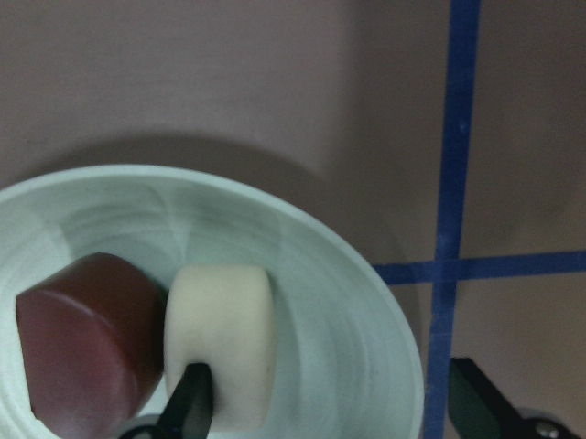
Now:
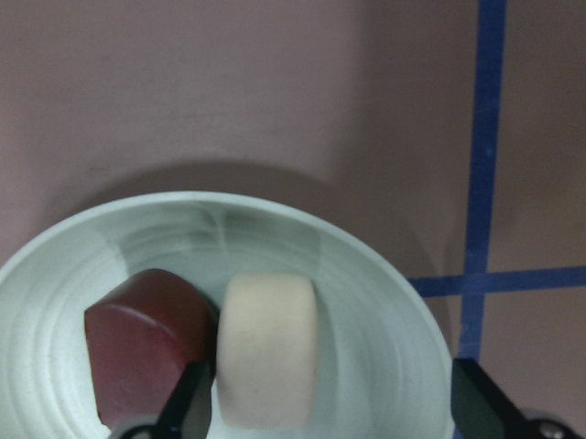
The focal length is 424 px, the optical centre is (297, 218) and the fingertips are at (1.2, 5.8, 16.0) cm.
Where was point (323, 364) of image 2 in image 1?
[283, 356]
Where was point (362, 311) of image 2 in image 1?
[326, 299]
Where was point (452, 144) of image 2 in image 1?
[424, 119]
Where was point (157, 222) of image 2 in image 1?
[101, 201]
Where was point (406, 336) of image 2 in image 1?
[372, 326]
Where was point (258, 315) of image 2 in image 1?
[207, 310]
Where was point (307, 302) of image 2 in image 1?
[260, 295]
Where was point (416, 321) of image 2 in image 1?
[383, 311]
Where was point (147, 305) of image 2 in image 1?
[85, 293]
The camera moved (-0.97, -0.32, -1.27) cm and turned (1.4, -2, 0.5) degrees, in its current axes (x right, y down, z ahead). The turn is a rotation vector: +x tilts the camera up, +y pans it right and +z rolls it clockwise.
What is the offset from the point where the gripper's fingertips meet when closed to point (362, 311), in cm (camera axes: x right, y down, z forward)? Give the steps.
Same point in image 1: (326, 299)
Lens distortion: small
Without the rotation = (326, 299) rotated by (-1.4, 2, -0.5) degrees = (342, 310)
Disparity in x = 342 − 362 = -20 px
Pixels from centre = 342 − 297 = 45 px
Depth = (focal length × move right − pixels from centre × move ahead) ÷ disparity = (424 × (-0.97) − 45 × (-1.27)) ÷ (-20) = (-411.28 − (-57.15)) ÷ (-20) = -354.13 ÷ (-20) = 17.7 cm
Right of the camera = (x − centre x) × depth ÷ focal length = (362 − 297) × 17.7 ÷ 424 = 2.7 cm
Down from the camera = (y − centre y) × depth ÷ focal length = (311 − 218) × 17.7 ÷ 424 = 3.9 cm
Offset = (right, down, depth) − fingertips = (2.7, 3.9, 17.7) − (1.2, 5.8, 16.0) = (1.5, -1.9, 1.7) cm
Between the fingers? no
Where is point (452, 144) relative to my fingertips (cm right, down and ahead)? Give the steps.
Same point in image 1: (424, 119)
Lens distortion: small
Without the rotation = (424, 119) rotated by (-1.4, 2, -0.5) degrees = (439, 128)
Disparity in y = 128 − 144 = -16 px
Pixels from centre = 128 − 218 = -90 px
Depth = (focal length × move down − pixels from centre × move ahead) ÷ disparity = (424 × (-0.32) − (-90) × (-1.27)) ÷ (-16) = (-135.68 − 114.3) ÷ (-16) = -249.98 ÷ (-16) = 15.6 cm
Right of the camera = (x − centre x) × depth ÷ focal length = (452 − 297) × 15.6 ÷ 424 = 5.7 cm
Down from the camera = (y − centre y) × depth ÷ focal length = (144 − 218) × 15.6 ÷ 424 = -2.7 cm
Offset = (right, down, depth) − fingertips = (5.7, -2.7, 15.6) − (1.2, 5.8, 16.0) = (4.5, -8.5, -0.4) cm
Between the fingers? no
